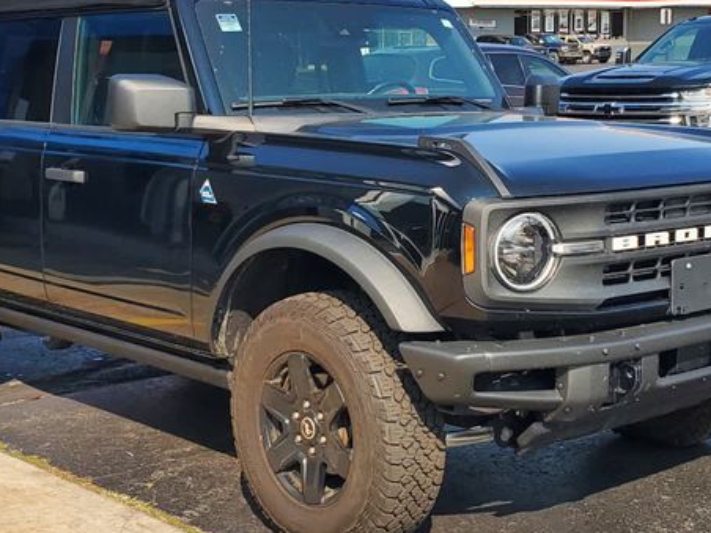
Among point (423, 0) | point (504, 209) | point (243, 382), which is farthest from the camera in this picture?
point (423, 0)

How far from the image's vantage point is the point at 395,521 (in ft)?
12.8

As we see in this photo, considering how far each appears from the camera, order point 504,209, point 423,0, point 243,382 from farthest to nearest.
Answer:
point 423,0 > point 243,382 > point 504,209

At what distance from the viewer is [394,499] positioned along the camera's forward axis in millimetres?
3837

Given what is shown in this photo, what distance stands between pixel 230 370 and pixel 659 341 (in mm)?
1640

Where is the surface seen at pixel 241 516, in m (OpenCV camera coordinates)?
(-0.42, 0.92, 4.52)

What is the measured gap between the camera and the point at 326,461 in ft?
13.3

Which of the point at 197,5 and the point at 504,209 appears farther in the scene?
the point at 197,5

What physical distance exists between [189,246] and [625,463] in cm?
206

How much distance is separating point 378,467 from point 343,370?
0.32 meters

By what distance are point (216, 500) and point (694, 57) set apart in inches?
370

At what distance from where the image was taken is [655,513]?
4555mm

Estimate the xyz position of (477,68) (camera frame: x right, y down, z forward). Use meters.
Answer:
(0.56, -0.92, 5.66)

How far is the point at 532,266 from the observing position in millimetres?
3676

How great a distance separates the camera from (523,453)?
3895mm

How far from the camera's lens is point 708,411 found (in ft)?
16.6

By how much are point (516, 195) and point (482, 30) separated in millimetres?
51274

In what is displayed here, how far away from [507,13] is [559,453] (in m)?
64.8

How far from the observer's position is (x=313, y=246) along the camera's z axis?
394 centimetres

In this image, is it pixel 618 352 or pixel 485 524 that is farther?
pixel 485 524

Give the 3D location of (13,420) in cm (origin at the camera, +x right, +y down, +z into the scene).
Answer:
(-162, 73, 578)

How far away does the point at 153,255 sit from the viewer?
470 cm
